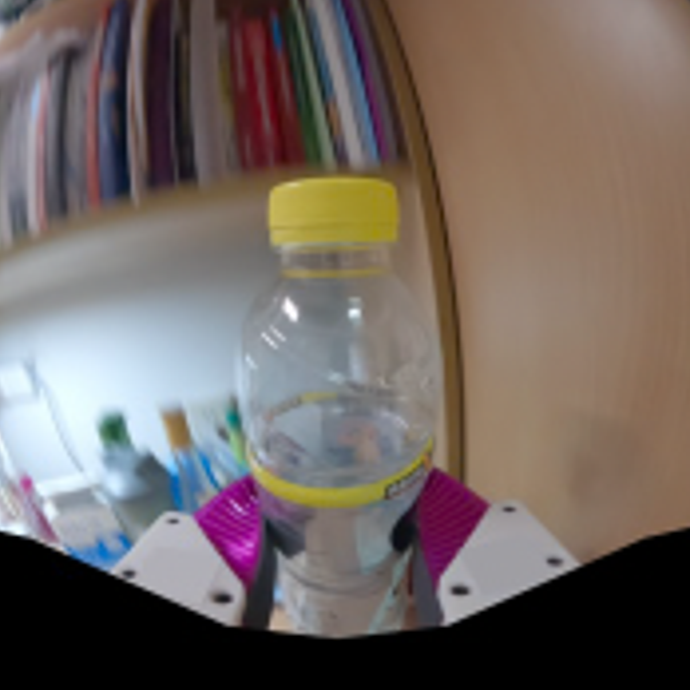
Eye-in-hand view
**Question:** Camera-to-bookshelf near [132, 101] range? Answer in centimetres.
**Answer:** 20.4

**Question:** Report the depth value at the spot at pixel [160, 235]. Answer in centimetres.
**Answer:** 30.9

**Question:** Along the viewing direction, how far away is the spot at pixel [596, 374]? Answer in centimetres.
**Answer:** 16.5

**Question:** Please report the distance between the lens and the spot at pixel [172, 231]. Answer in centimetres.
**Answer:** 30.1

